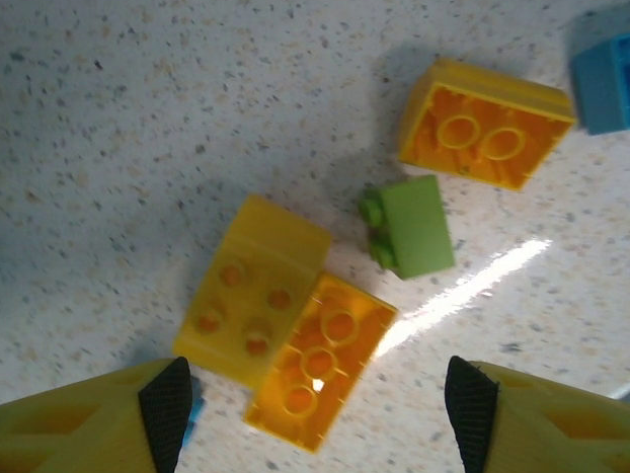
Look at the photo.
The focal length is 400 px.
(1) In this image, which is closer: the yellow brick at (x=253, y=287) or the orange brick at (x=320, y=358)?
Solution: The yellow brick
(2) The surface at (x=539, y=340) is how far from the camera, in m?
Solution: 0.169 m
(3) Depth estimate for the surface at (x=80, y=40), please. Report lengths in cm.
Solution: 14.5 cm
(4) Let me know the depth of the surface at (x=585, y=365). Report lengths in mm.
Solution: 172 mm
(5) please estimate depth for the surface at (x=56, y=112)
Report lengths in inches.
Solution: 5.8 in
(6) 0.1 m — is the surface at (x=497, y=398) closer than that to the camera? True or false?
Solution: True
